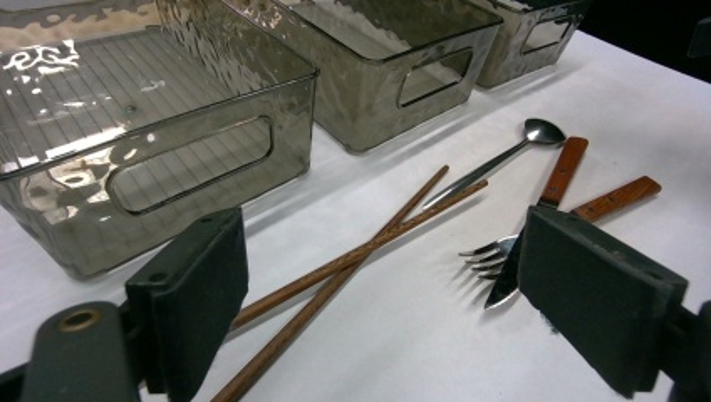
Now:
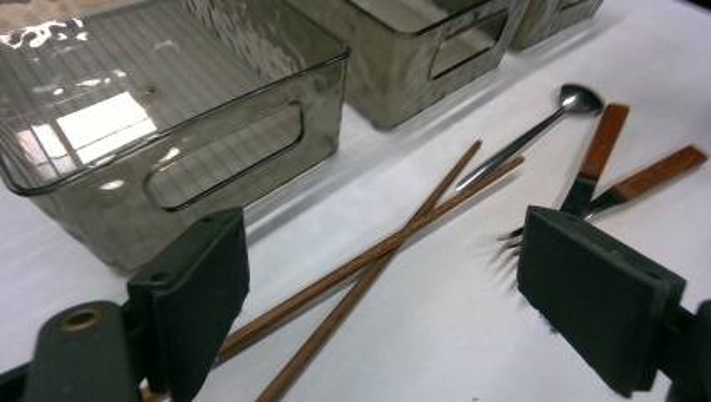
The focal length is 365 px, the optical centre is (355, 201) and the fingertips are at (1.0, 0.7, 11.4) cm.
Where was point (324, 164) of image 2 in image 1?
[295, 182]
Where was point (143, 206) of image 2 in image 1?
[106, 207]
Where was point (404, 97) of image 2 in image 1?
[374, 123]
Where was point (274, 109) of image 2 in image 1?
[243, 121]
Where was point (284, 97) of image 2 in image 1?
[253, 111]
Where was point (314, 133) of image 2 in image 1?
[284, 149]
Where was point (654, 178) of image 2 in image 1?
[611, 204]
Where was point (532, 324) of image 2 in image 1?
[493, 339]
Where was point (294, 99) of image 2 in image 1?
[263, 113]
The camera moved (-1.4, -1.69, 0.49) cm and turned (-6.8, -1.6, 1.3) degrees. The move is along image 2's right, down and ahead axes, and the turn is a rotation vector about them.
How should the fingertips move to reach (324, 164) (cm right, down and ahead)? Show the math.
In image 1: (295, 182)
Lens distortion: small
With the camera's turn undone = (295, 182) rotated by (6.8, 1.6, -1.3) degrees = (304, 140)
Disparity in y = 140 - 164 = -24 px
Pixels from centre = 140 - 201 = -61 px
Depth = (focal length * move down - pixels from centre * move ahead) / disparity = (365 * (-1.69) - (-61) * 0.49) / (-24) = (-616.85 - (-29.89)) / (-24) = -586.96 / (-24) = 24.5 cm
Right of the camera = (x - centre x) * depth / focal length = (324 - 355) * 24.5 / 365 = -2.1 cm
Down from the camera = (y - centre y) * depth / focal length = (164 - 201) * 24.5 / 365 = -2.5 cm
Offset = (right, down, depth) - fingertips = (-2.1, -2.5, 24.5) - (1.0, 0.7, 11.4) = (-3.1, -3.2, 13.1) cm
Is that point where the fingertips would close? no
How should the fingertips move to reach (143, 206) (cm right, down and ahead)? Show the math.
In image 1: (106, 207)
Lens distortion: small
With the camera's turn undone = (106, 207) rotated by (6.8, 1.6, -1.3) degrees = (119, 169)
Disparity in y = 169 - 206 = -37 px
Pixels from centre = 169 - 201 = -32 px
Depth = (focal length * move down - pixels from centre * move ahead) / disparity = (365 * (-1.69) - (-32) * 0.49) / (-37) = (-616.85 - (-15.68)) / (-37) = -601.17 / (-37) = 16.2 cm
Right of the camera = (x - centre x) * depth / focal length = (143 - 355) * 16.2 / 365 = -9.4 cm
Down from the camera = (y - centre y) * depth / focal length = (206 - 201) * 16.2 / 365 = 0.2 cm
Offset = (right, down, depth) - fingertips = (-9.4, 0.2, 16.2) - (1.0, 0.7, 11.4) = (-10.4, -0.5, 4.8) cm
Is that point where the fingertips would close? no
